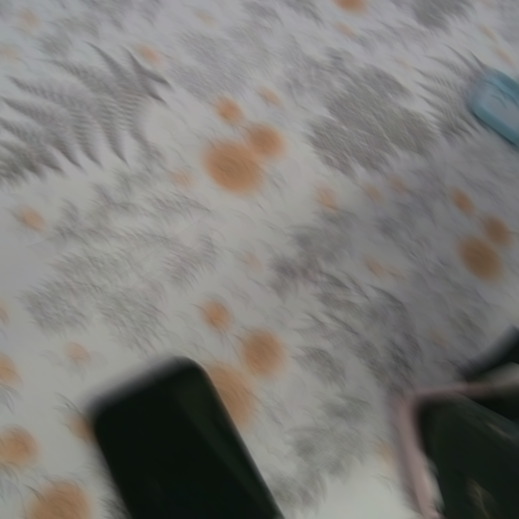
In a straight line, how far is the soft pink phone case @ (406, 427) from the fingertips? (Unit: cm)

24.9cm

